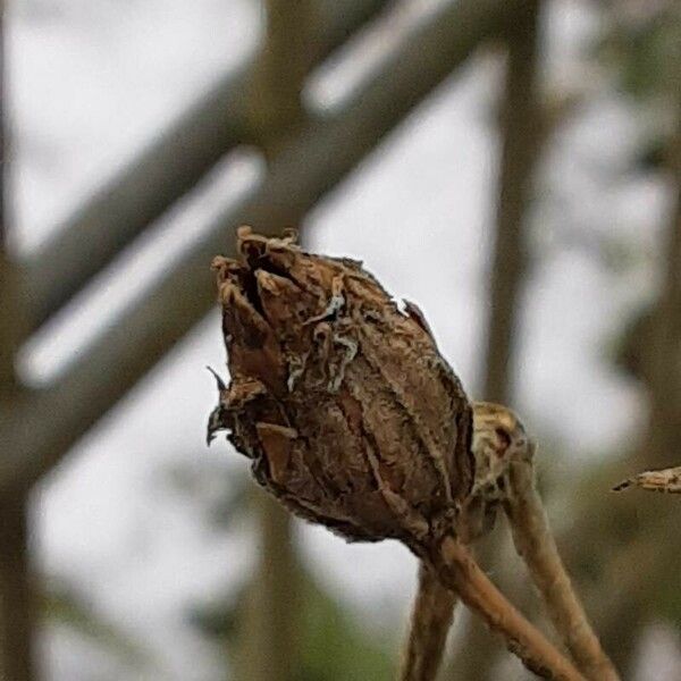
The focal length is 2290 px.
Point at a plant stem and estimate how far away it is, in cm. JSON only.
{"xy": [552, 570], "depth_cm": 8.5}
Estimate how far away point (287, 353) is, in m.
0.075
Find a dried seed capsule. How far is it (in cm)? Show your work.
Pixel: (341, 396)
Edge pixels: (238, 233), (438, 537)
Apparent size = sqrt((438 - 238)**2 + (537 - 233)**2) = 364 px
True size ~ 1.2 cm
Depth = focal length * true size / apparent size = 2290 * 1.2 / 364 = 7.5 cm
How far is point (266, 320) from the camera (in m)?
0.075
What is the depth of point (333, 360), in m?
0.076
